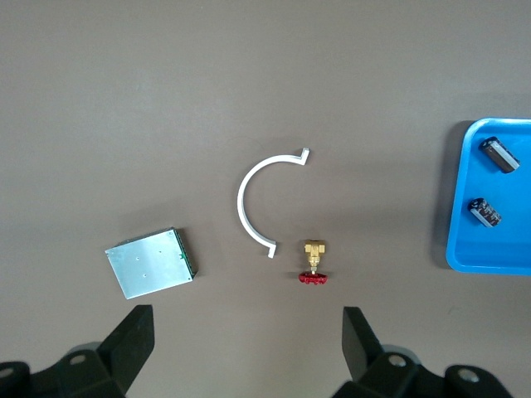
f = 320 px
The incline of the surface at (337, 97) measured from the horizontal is 0°.
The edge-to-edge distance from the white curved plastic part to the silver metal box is 11.1cm.
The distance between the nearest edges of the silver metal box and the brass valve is 19.9cm.
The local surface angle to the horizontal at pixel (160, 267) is 1°.
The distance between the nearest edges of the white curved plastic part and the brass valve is 5.2cm.
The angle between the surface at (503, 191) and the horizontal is 1°.
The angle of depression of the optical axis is 79°.
